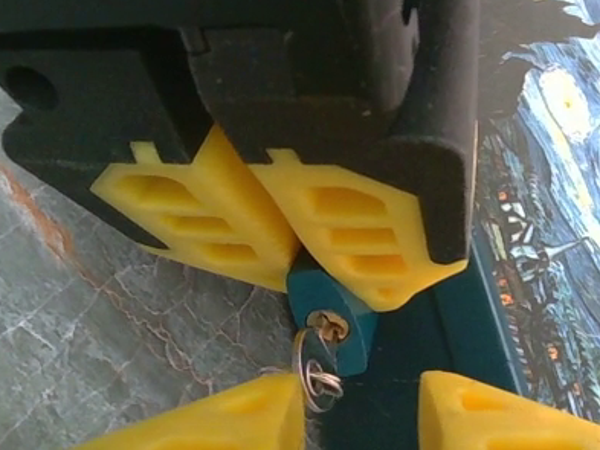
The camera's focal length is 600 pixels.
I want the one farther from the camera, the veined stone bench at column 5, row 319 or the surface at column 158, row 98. The veined stone bench at column 5, row 319.
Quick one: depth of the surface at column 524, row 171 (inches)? 6 inches.
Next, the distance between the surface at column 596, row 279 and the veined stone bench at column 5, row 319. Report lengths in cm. 14 centimetres.
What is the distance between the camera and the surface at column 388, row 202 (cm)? 7 centimetres.
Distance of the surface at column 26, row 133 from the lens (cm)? 7 centimetres.
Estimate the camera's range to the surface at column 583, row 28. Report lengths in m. 0.19 metres.
